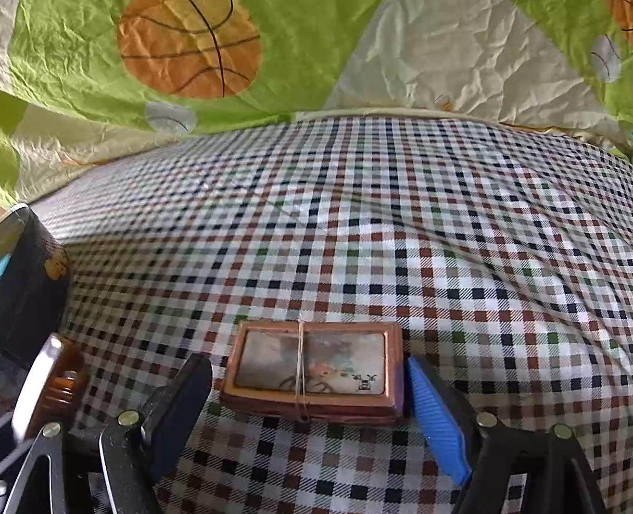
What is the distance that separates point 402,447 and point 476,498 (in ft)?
0.202

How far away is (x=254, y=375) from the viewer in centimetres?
10.9

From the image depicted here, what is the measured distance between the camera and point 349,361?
0.108m

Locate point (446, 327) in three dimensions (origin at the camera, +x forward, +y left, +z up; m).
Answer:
(0.130, -0.063, -0.033)

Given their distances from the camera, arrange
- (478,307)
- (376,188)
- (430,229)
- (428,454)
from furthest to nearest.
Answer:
(376,188) → (430,229) → (478,307) → (428,454)

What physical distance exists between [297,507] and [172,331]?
0.113 metres

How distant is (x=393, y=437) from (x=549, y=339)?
95 mm

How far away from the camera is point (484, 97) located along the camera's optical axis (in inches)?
9.87

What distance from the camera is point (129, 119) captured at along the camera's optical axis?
0.970 ft

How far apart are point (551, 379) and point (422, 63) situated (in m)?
0.289

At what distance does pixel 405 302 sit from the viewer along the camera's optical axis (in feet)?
0.467

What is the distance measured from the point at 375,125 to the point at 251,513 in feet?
1.056

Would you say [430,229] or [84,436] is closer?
[84,436]

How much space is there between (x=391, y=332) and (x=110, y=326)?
16.8cm

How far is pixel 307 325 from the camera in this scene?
12.3 centimetres

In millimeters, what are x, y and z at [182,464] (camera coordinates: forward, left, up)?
(96, 59, -90)

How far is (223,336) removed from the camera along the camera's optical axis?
5.61 inches

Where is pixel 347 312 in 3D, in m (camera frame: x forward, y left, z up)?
(0.144, -0.015, -0.027)

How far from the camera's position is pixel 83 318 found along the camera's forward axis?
160mm

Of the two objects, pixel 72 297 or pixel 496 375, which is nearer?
pixel 496 375

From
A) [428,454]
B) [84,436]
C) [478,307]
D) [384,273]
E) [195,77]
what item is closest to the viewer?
[84,436]

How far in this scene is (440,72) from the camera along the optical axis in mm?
242

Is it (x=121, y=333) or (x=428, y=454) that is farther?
(x=121, y=333)
